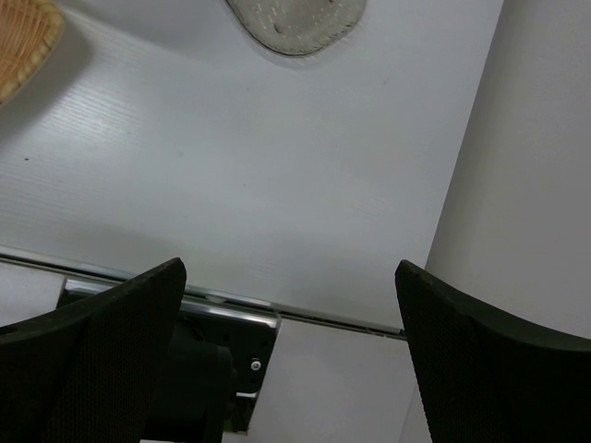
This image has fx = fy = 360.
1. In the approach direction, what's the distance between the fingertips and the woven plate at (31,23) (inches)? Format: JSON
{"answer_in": 7.6}
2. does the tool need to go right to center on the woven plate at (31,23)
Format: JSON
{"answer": false}
